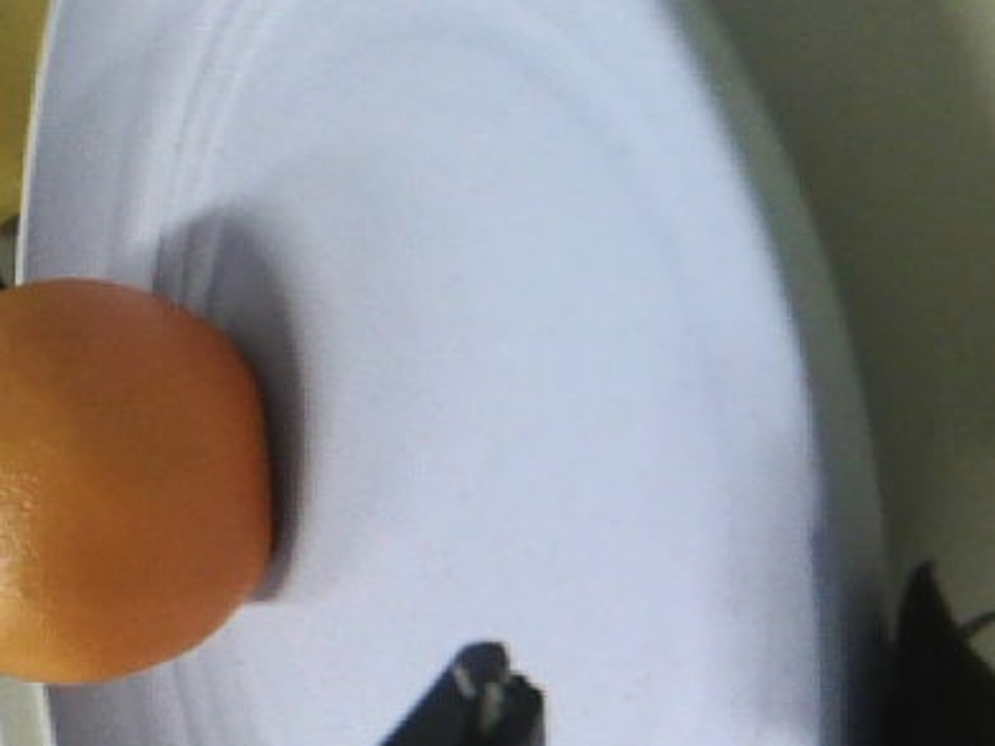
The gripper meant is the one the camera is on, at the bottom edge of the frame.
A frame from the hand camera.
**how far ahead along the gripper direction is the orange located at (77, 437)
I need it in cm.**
8.2

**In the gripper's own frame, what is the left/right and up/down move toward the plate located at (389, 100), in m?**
0.050 left and 0.044 up

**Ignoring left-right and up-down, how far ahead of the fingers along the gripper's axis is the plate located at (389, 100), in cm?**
10.3

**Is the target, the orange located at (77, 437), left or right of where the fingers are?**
left

